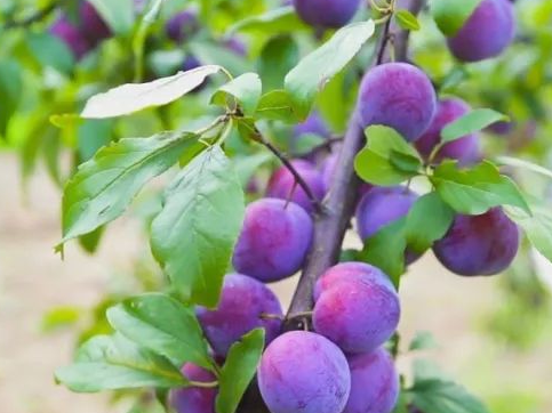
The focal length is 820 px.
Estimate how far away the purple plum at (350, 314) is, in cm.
40.1
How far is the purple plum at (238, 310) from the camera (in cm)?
42.9
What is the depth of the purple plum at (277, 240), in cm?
43.7
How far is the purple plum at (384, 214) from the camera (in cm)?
46.3
